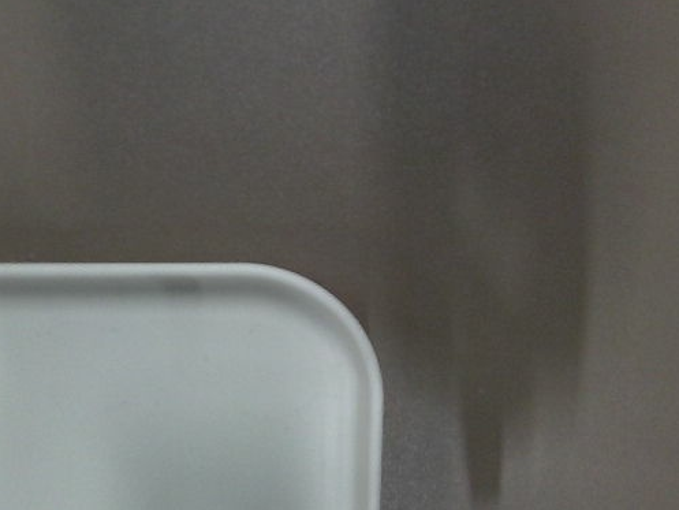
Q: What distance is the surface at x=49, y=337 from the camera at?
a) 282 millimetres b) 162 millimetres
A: b
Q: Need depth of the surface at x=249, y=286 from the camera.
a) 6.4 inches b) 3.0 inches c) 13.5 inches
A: a
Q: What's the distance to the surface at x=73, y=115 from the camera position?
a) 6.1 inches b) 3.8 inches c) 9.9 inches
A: a
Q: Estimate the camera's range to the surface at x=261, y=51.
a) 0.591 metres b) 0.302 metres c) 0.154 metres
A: c
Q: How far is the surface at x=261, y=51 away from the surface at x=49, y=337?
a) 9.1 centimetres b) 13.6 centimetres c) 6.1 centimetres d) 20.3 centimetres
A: a
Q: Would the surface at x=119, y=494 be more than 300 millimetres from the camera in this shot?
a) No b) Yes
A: a
